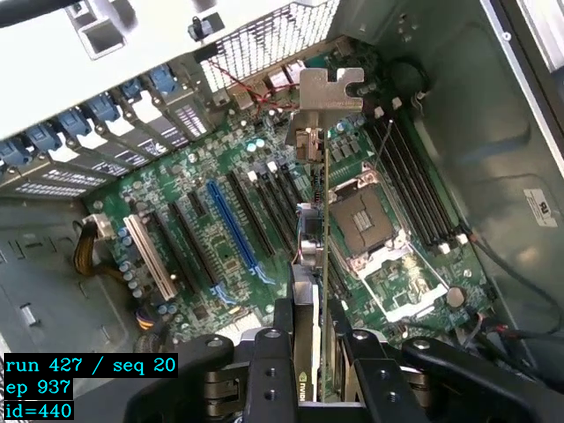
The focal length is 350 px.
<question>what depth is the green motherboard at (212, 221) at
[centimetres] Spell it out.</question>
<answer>Thirty-four centimetres</answer>
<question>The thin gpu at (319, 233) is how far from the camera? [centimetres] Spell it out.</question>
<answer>Sixteen centimetres</answer>
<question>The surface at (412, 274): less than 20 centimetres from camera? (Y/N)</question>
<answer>N</answer>
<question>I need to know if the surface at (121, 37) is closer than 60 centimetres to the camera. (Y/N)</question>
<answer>Y</answer>
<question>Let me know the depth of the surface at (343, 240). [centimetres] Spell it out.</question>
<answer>Thirty-four centimetres</answer>
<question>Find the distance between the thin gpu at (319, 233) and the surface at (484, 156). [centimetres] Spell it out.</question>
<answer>Nineteen centimetres</answer>
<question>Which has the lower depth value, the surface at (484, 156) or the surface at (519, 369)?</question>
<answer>The surface at (484, 156)</answer>
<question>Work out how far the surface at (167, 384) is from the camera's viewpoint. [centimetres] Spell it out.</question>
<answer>Eight centimetres</answer>
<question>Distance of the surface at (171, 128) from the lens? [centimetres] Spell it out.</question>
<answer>Twenty-seven centimetres</answer>
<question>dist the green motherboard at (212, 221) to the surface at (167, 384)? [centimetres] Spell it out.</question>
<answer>Twenty-six centimetres</answer>
